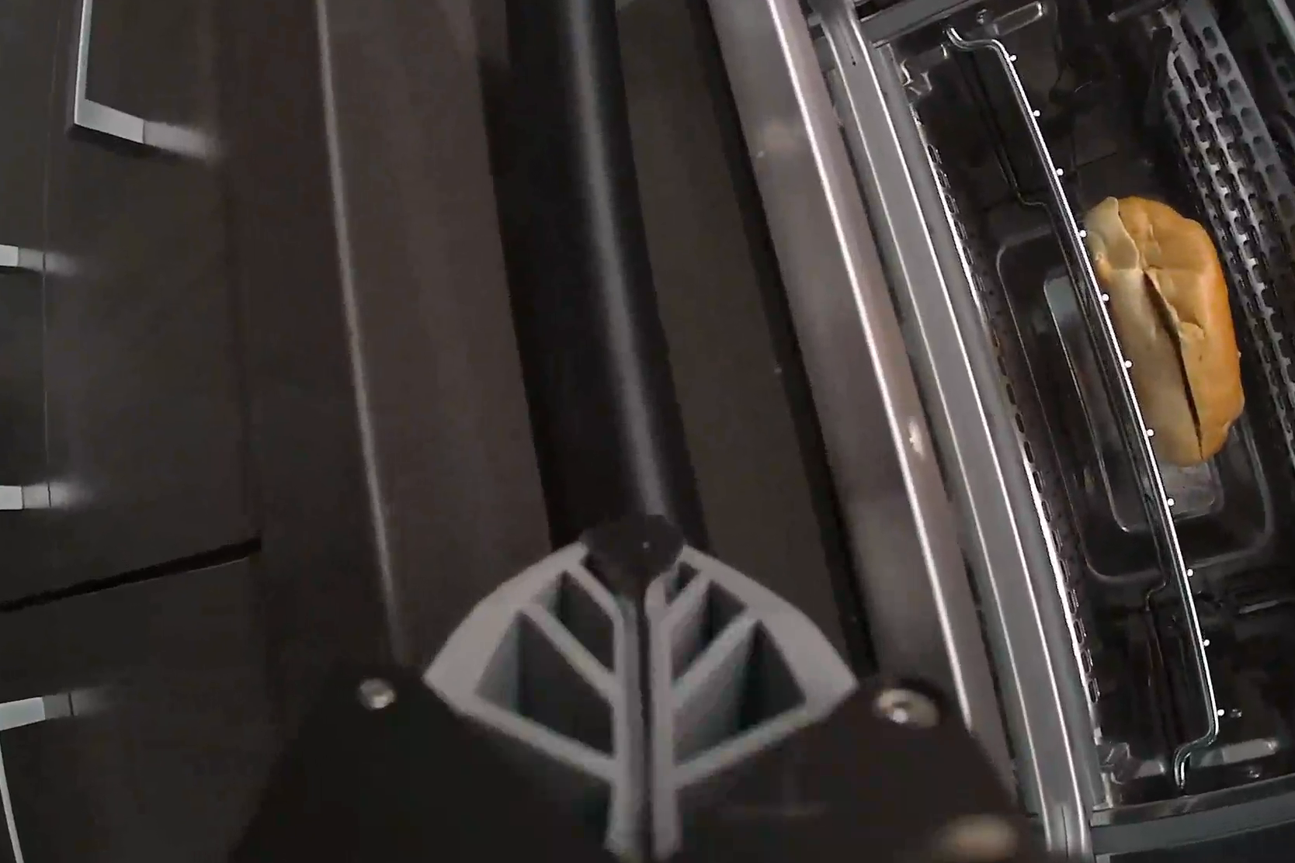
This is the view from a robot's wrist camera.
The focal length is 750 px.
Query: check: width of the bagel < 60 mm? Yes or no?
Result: Yes.
